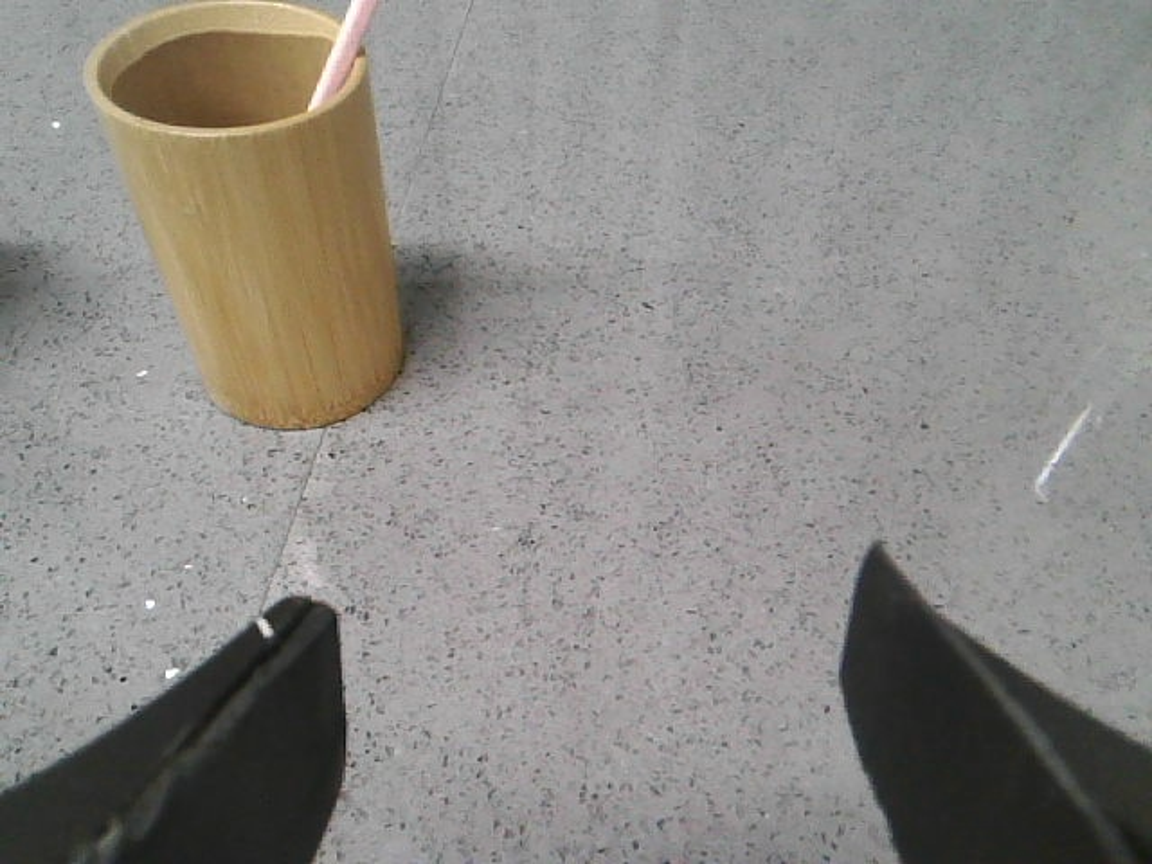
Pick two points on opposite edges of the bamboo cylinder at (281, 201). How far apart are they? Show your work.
True size ≈ 7.9 cm
Edge pixels: (153, 253), (378, 163)
Size in the image = √((378 - 153)² + (253 - 163)²) = 242 px
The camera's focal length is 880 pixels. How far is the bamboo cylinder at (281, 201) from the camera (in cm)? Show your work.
Depth = focal length · true size / size in the image = 880 · 7.9 / 242 = 28.7 cm
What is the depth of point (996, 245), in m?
0.440
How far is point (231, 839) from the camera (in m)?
0.085
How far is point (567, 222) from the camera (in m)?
0.439
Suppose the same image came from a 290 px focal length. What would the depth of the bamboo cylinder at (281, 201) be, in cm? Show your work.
Depth = focal length · true size / size in the image = 290 · 7.9 / 242 = 9.5 cm
